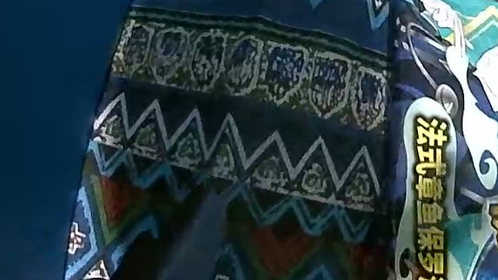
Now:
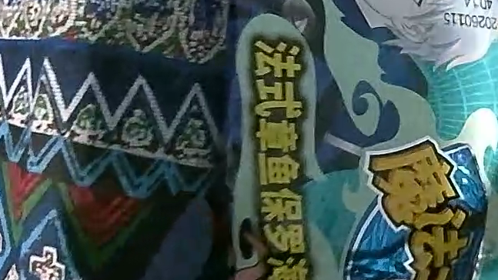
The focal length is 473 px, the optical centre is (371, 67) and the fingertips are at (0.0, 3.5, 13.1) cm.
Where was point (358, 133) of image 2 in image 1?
[482, 187]
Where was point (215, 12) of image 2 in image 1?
[376, 89]
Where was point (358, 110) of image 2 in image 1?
[483, 170]
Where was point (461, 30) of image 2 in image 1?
out of view
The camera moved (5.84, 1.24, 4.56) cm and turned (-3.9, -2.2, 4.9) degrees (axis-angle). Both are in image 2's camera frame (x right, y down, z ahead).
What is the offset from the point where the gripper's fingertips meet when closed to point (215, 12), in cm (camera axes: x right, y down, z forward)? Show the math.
In image 1: (376, 89)
Lens distortion: small
Corrected for the turn = (376, 89) rotated by (3.9, 2.2, -4.9) degrees = (395, 56)
Disparity in x = 395 − 215 = 180 px
Pixels from centre = 395 − 371 = 24 px
Depth = (focal length × move right − pixels from centre × move ahead) / disparity = (473 × 5.84 − 24 × 4.56) / 180 = (2762.32 − 109.44) / 180 = 2652.88 / 180 = 14.7 cm
Right of the camera ≈ -5.1 cm
Down from the camera ≈ -1.8 cm
From the fingertips = (right, down, depth) − fingertips = (-5.1, -1.8, 14.7) − (0.0, 3.5, 13.1) = (-5.1, -5.3, 1.6) cm
Is that point where the fingertips would close? no
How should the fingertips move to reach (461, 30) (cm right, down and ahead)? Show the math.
In image 1: out of view, so can't triangulate
Estimated depth ≈ 14.2 cm
Right of the camera = (x − centre x) × depth / focal length = (461 − 371) × 14.2 / 473 = 2.7 cm
Down from the camera = (y − centre y) × depth / focal length = (30 − 67) × 14.2 / 473 = -1.1 cm
From the fingertips = (right, down, depth) − fingertips = (2.7, -1.1, 14.2) − (0.0, 3.5, 13.1) = (2.7, -4.6, 1.1) cm
Is that point where the fingertips would close? no
